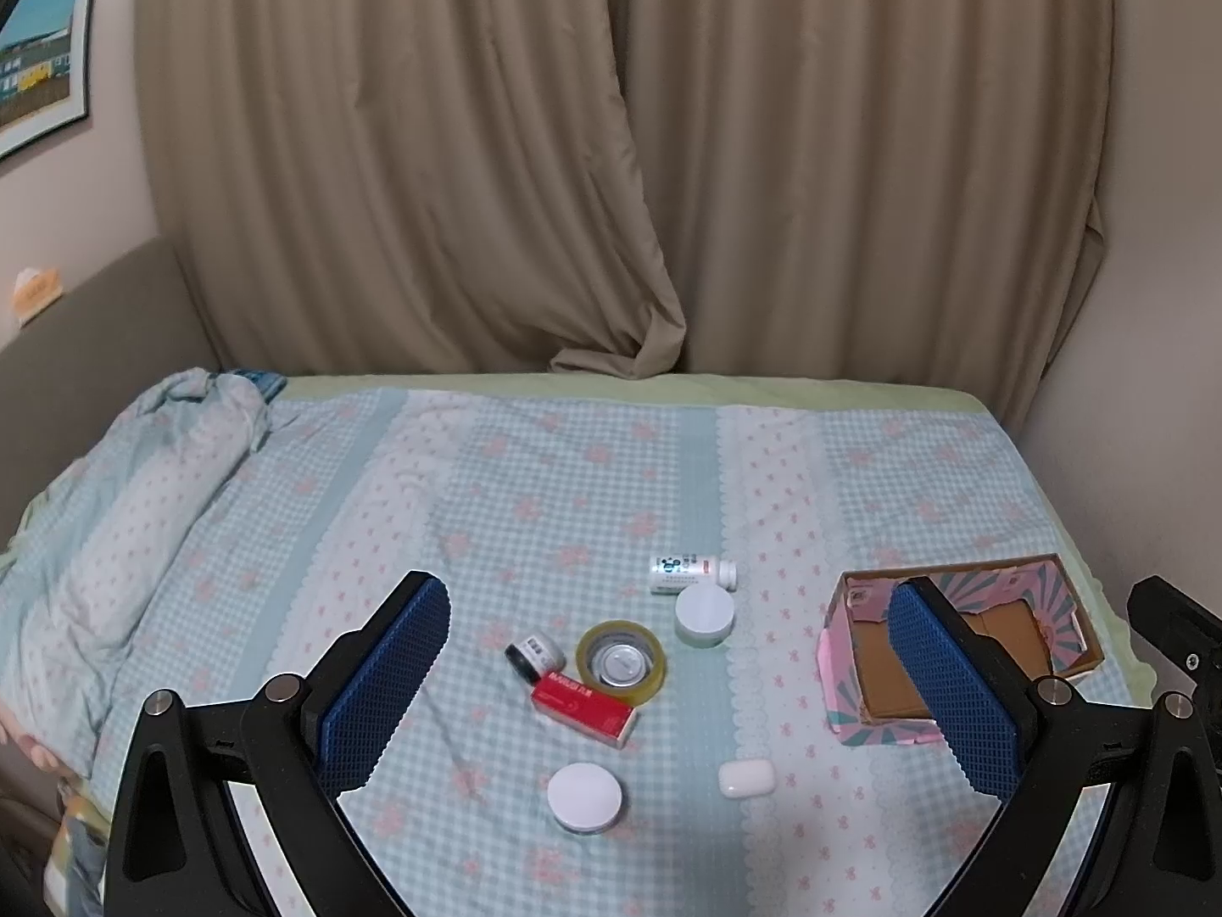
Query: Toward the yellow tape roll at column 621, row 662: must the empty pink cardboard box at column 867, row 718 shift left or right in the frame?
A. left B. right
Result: A. left
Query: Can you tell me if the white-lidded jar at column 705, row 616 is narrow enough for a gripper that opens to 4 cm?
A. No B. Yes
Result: A. No
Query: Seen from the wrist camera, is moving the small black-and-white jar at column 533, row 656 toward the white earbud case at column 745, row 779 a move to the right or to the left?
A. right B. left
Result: A. right
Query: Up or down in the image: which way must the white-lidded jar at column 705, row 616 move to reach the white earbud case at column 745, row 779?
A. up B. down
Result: B. down
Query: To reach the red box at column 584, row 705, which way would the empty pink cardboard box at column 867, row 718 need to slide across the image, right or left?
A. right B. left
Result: B. left
